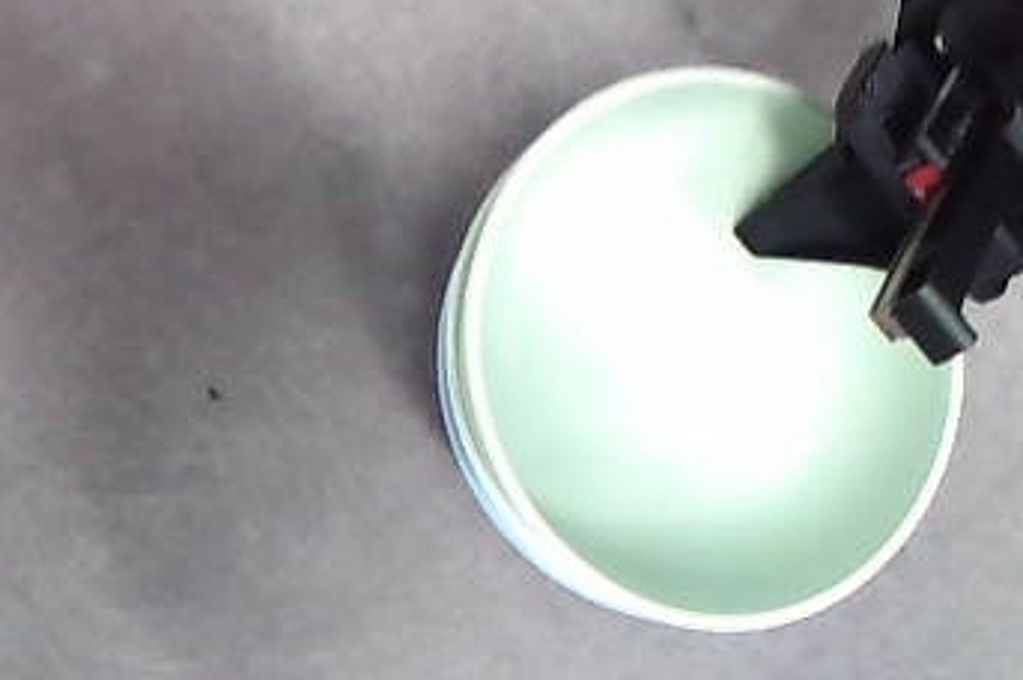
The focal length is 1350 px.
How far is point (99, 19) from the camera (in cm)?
41.6
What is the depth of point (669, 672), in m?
0.41
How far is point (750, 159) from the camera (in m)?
0.39
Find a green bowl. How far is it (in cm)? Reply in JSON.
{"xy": [687, 422], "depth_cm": 39.8}
